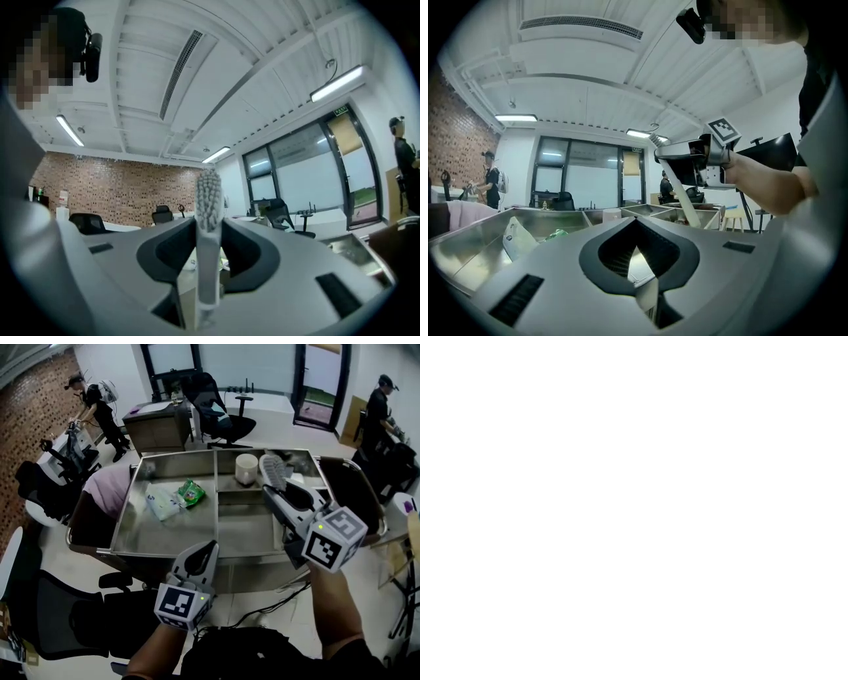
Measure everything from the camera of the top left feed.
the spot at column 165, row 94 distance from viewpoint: 117 centimetres
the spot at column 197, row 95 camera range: 118 centimetres
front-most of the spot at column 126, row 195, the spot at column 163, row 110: the spot at column 163, row 110
